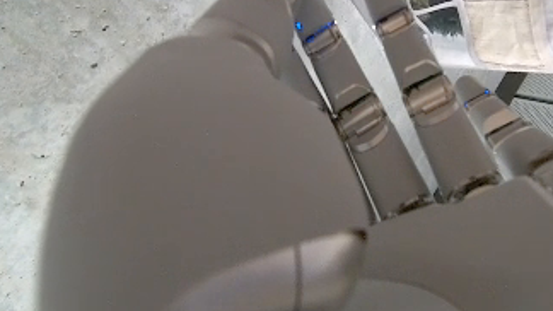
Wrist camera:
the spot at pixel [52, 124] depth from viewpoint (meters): 0.65
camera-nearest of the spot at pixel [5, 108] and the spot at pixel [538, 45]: spot at pixel [538, 45]
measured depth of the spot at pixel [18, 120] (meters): 0.63
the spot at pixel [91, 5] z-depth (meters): 0.63
